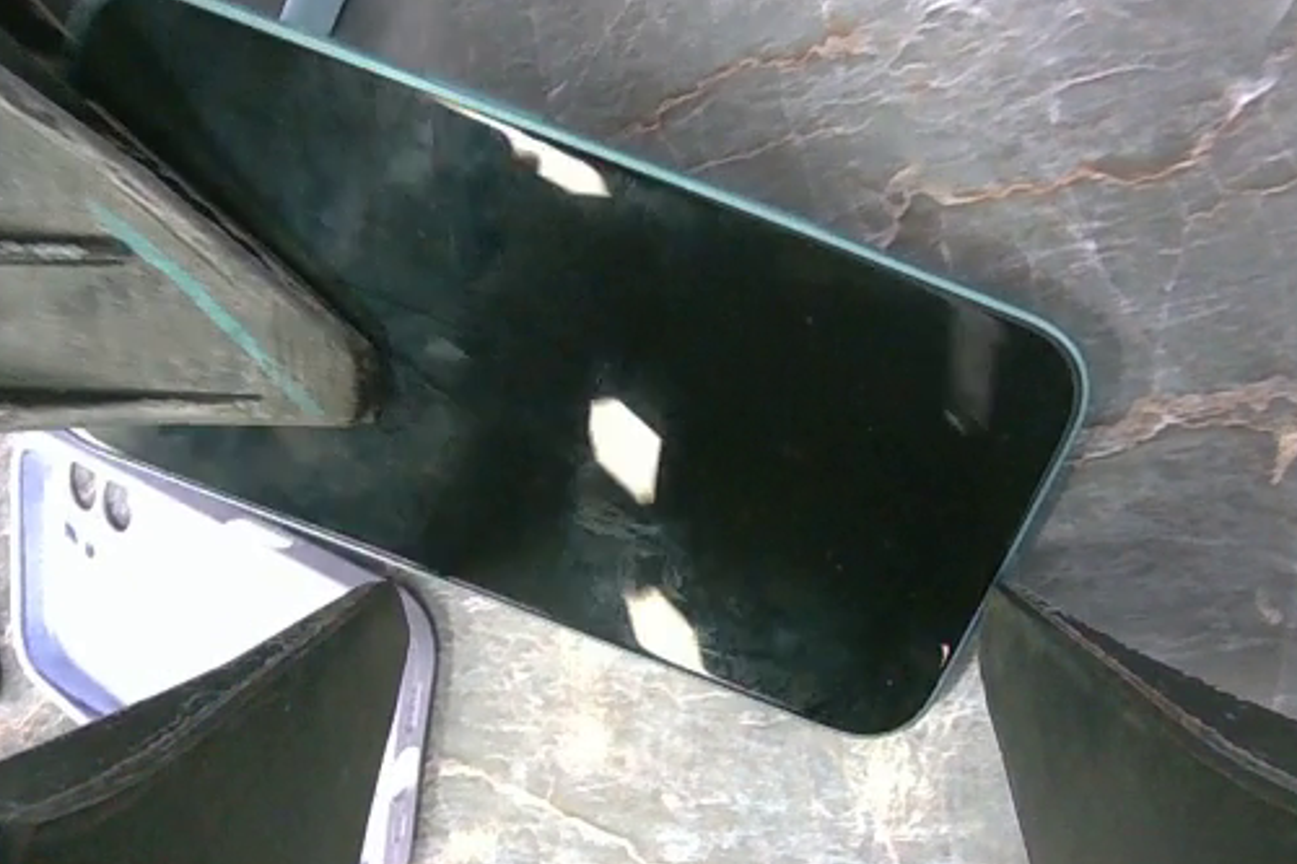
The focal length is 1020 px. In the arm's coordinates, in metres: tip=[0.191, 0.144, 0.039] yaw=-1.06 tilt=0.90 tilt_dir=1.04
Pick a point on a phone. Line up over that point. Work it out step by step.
Phone: pixel (704, 434)
Spot straight below the gripper: (709, 598)
Error right in the image: about 0.002 m
Error up in the image: about 0.026 m
Image right, in the arm's axes = (cos(yaw), sin(yaw)) = (cos(-1.06), sin(-1.06)) = (0.489, -0.872)
Image up, in the arm's axes = (-sin(yaw), cos(yaw)) = (0.872, 0.489)
Move = error right * image right + error up * image up = 0.002 * (0.489, -0.872) + 0.026 * (0.872, 0.489) = (0.024, 0.011) m
Goal = tip + move = (0.191, 0.144) + (0.024, 0.011) = (0.215, 0.155) m
Length of the move = sqrt(0.024^2 + 0.011^2) = 0.026 m
Already lined up (within 0.02 m)? 0.026 >= 0.02, so no
